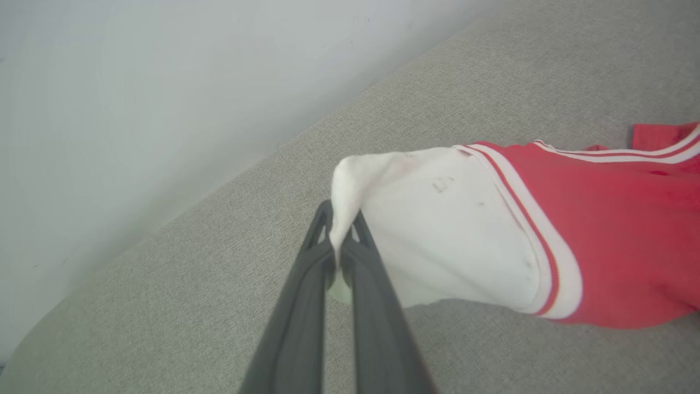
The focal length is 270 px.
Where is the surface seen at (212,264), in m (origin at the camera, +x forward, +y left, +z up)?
(0.248, 0.127, -0.071)

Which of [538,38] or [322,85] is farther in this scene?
[322,85]

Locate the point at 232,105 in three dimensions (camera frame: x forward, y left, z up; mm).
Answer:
(410, 179, 128)

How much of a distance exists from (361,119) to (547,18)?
0.934 feet

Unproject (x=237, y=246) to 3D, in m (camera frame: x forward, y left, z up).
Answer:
(0.252, 0.105, -0.055)

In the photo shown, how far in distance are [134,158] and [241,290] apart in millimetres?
322

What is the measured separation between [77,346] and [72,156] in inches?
10.26

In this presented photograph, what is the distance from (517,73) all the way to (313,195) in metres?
0.261

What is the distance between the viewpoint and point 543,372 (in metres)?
0.166

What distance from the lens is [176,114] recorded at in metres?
0.381

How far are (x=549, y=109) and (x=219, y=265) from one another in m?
0.353

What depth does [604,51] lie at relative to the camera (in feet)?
0.929

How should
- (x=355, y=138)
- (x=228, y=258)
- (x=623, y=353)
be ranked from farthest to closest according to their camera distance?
(x=355, y=138)
(x=228, y=258)
(x=623, y=353)

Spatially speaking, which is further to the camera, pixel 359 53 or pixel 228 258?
pixel 359 53

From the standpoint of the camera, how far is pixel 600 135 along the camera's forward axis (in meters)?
0.234

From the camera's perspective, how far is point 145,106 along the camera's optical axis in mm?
352

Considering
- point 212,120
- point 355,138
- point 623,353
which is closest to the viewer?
point 623,353

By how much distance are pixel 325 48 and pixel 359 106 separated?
6.14 inches

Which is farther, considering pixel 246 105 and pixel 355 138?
pixel 246 105

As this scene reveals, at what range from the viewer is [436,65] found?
1.063ft

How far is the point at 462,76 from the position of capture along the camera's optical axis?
0.305m

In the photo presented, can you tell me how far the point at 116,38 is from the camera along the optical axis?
0.282 metres

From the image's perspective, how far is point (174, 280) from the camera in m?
0.249
